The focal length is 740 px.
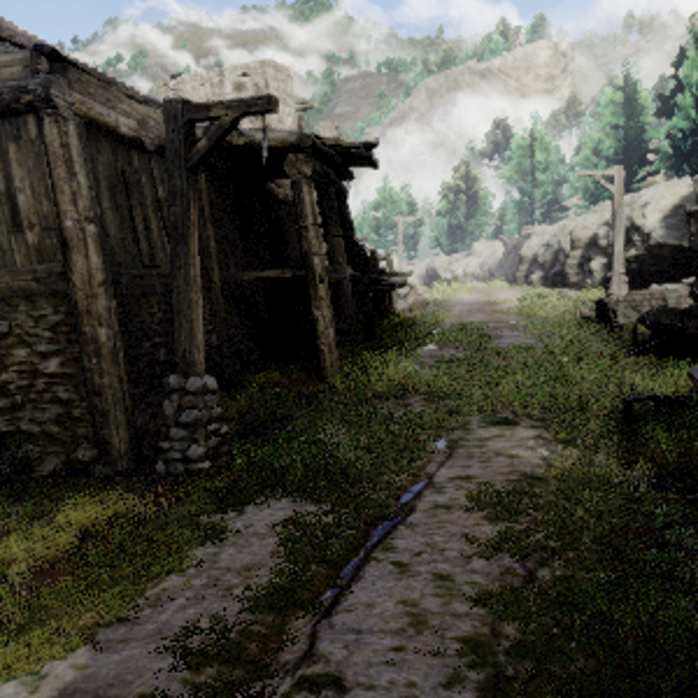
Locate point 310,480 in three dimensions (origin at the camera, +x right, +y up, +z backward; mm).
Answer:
(-453, -1555, -8594)

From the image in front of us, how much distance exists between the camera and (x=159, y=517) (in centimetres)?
813

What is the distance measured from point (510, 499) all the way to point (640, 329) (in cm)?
1277

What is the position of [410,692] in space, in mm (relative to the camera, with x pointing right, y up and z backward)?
(381, -2151, -4517)

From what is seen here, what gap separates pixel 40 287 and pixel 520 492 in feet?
22.7

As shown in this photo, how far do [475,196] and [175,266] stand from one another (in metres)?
71.5

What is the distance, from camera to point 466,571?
6135 millimetres

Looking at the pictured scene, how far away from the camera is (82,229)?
10.1 metres

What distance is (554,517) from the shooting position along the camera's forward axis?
713 centimetres

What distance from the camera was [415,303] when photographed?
27.1 meters

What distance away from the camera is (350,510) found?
748 cm

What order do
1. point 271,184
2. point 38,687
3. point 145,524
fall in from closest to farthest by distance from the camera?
point 38,687 → point 145,524 → point 271,184

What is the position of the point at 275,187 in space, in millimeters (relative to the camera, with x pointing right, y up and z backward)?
(-2048, 4419, -21016)

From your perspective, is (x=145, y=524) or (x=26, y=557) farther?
(x=145, y=524)

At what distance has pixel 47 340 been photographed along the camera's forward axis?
33.8ft

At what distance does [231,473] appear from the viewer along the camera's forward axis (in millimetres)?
9573

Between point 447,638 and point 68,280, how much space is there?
7394 mm

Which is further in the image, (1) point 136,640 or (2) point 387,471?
(2) point 387,471

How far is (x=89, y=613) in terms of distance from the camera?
224 inches

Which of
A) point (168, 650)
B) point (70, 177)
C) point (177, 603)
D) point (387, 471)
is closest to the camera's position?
point (168, 650)

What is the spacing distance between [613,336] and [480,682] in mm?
15931

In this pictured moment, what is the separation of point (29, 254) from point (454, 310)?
17.2 meters

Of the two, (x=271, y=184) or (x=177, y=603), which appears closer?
(x=177, y=603)
